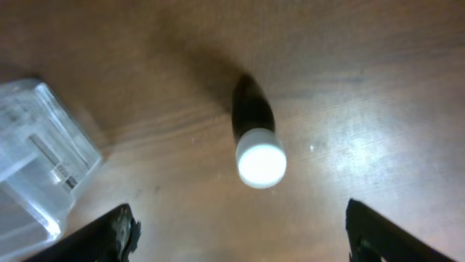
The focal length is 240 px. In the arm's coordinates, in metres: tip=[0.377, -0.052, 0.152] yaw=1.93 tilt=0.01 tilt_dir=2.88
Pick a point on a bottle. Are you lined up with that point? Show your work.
Bottle: pixel (260, 155)
Where the gripper would land: (230, 101)
Gap right in the picture ≈ 0.017 m
Gap up in the picture ≈ 0.003 m
Picture right, in the arm's axes = (cos(yaw), sin(yaw)) = (cos(1.93), sin(1.93)) = (-0.352, 0.936)
Picture up, in the arm's axes = (-sin(yaw), cos(yaw)) = (-0.936, -0.352)
Move = gap right * picture right + gap up * picture up = 0.017 * (-0.352, 0.936) + 0.003 * (-0.936, -0.352) = (-0.009, 0.015) m
Target = tip + move = (0.377, -0.052) + (-0.009, 0.015) = (0.368, -0.037) m
Distance to move = sqrt((-0.009)^2 + 0.015^2) = 0.017 m
Lined up (within 0.02 m)? 0.017 < 0.02, so yes
